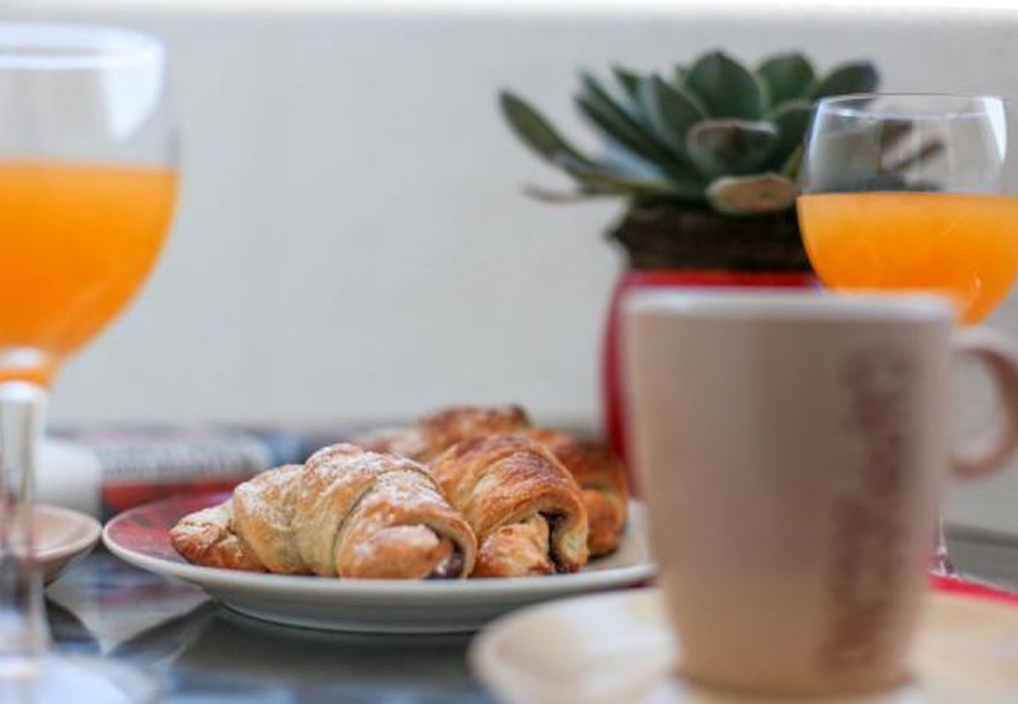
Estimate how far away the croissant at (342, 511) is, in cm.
91.9
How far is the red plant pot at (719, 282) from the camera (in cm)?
128.9
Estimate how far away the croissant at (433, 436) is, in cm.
111.8
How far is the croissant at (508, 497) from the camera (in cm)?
96.0
